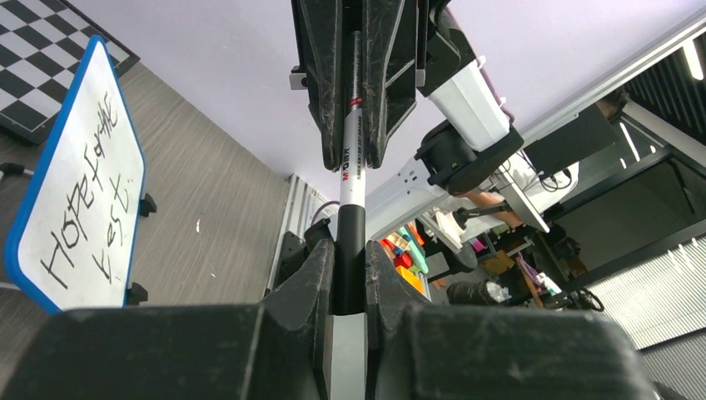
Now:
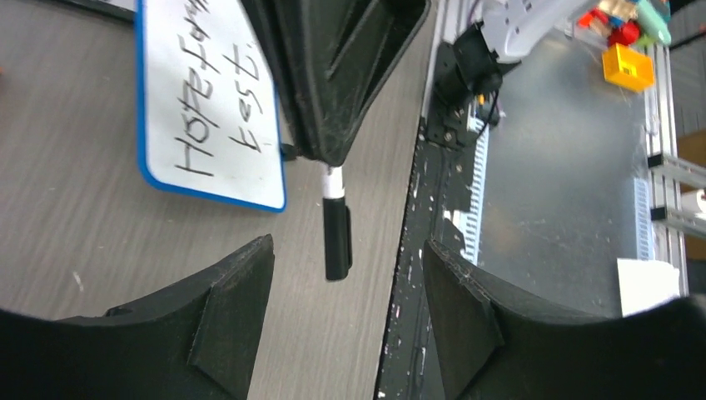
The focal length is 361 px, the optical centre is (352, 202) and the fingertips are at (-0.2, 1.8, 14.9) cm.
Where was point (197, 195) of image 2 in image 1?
[45, 303]
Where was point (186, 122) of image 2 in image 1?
[65, 221]
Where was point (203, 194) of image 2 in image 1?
[51, 304]
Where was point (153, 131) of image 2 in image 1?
[36, 215]
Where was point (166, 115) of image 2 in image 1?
[53, 206]
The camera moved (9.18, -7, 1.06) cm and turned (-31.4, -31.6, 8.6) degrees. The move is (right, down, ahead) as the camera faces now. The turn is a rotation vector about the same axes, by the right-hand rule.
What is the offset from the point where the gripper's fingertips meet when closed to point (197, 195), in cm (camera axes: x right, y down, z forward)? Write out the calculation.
Same point in image 1: (45, 303)
Lens distortion: small
With the camera's turn undone = (45, 303) rotated by (31.4, 31.6, -8.6) degrees = (301, 118)
Parallax in x = 301 - 197 = 104 px
Pixels from centre = 301 - 352 = -51 px
Depth = (focal length · move right - pixels from centre · move ahead) / parallax = (361 · 9.18 - (-51) · 1.06) / 104 = (3313.98 - (-54.06)) / 104 = 3368.04 / 104 = 32.4 cm
Right of the camera = (x - centre x) · depth / focal length = (197 - 352) · 32.4 / 361 = -13.9 cm
Down from the camera = (y - centre y) · depth / focal length = (195 - 202) · 32.4 / 361 = -0.6 cm
Offset = (right, down, depth) - fingertips = (-13.9, -0.6, 32.4) - (-0.2, 1.8, 14.9) = (-13.7, -2.4, 17.5) cm
Would closing now pinch that exact spot? no
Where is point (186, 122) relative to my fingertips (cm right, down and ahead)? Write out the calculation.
Same point in image 1: (65, 221)
Lens distortion: small
With the camera's turn undone = (65, 221) rotated by (31.4, 31.6, -8.6) degrees = (290, 49)
Parallax in x = 290 - 186 = 104 px
Pixels from centre = 290 - 352 = -62 px
Depth = (focal length · move right - pixels from centre · move ahead) / parallax = (361 · 9.18 - (-62) · 1.06) / 104 = (3313.98 - (-65.72)) / 104 = 3379.7 / 104 = 32.5 cm
Right of the camera ≈ -15.1 cm
Down from the camera ≈ -7.3 cm
Offset = (right, down, depth) - fingertips = (-15.1, -7.3, 32.5) - (-0.2, 1.8, 14.9) = (-14.9, -9.1, 17.6) cm
Would closing now pinch that exact spot? no
